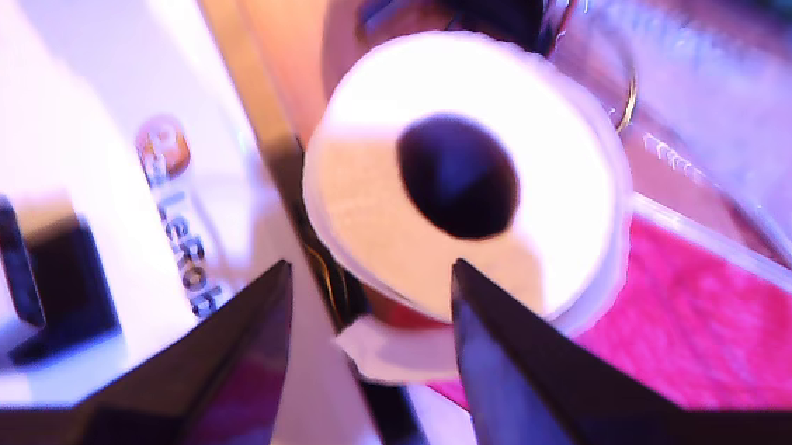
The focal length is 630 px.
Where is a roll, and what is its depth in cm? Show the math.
Pixel: (367, 187)
Endpoints: (304, 176), (631, 176)
Apparent size = 631 − 304 = 327 px
Real size ≈ 10.7 cm
Distance from the camera = focal length × real size ÷ apparent size = 630 × 10.7 ÷ 327 = 20.6 cm
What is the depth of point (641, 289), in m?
0.392
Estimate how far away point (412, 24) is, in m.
0.430
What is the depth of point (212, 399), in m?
0.082
